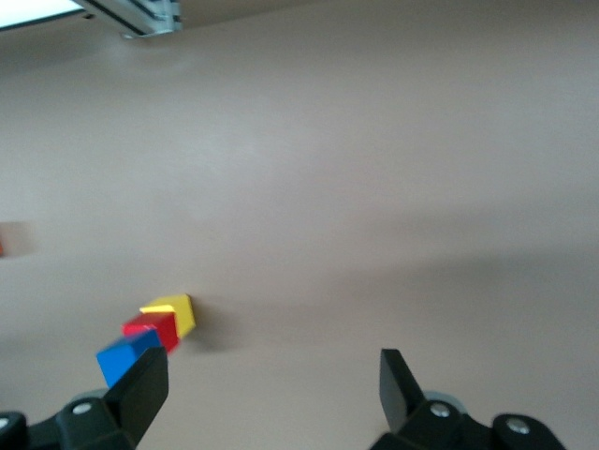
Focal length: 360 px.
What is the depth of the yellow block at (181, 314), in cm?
52.4
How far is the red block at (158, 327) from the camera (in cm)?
46.2
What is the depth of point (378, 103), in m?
0.458
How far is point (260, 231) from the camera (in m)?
0.504
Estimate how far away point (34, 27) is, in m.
0.506
